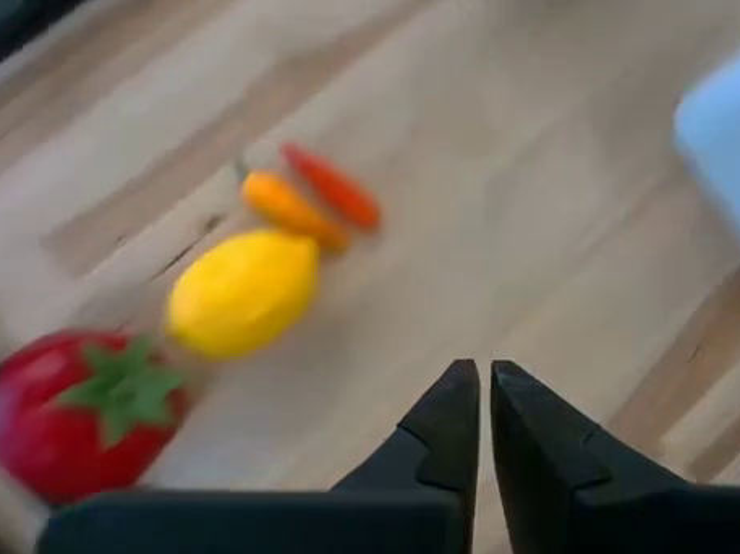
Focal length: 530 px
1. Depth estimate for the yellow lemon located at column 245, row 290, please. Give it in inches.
8.4 inches.
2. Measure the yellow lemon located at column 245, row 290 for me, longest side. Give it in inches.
2.7 inches.
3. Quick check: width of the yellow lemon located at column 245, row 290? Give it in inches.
1.7 inches.
